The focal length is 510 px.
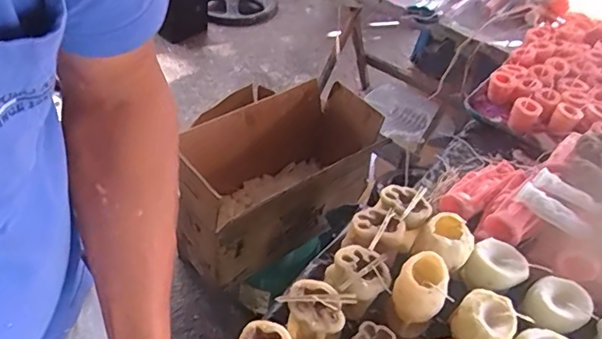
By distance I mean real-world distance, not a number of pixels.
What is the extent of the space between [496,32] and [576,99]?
332 millimetres

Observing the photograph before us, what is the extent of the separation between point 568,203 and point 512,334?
25.3cm

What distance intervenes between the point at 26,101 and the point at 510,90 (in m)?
0.95

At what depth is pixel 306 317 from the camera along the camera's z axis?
22.82 inches

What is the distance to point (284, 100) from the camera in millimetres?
1147

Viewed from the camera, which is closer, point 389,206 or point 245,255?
point 389,206

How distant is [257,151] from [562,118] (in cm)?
62.4

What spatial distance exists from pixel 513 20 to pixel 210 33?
1.33 meters

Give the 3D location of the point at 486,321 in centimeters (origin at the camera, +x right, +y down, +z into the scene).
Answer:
(21.6, 17.7, 61.1)

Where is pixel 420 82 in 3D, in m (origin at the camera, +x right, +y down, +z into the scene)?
(0.417, -0.305, 1.817)

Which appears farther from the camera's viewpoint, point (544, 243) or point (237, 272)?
point (237, 272)

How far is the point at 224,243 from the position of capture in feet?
3.25

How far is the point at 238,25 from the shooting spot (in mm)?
2224

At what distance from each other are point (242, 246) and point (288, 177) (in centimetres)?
24.7

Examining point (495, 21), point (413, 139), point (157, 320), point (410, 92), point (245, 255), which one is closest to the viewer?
point (157, 320)

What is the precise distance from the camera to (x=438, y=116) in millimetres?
1685

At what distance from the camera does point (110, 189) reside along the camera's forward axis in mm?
388

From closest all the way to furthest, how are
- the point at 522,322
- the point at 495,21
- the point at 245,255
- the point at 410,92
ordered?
1. the point at 522,322
2. the point at 245,255
3. the point at 495,21
4. the point at 410,92

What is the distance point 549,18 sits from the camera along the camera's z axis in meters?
1.17

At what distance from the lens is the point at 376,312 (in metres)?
0.67

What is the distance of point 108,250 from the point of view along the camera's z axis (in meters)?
0.39

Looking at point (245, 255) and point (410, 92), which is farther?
point (410, 92)

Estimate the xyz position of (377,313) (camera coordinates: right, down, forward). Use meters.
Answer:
(0.099, 0.187, 0.670)
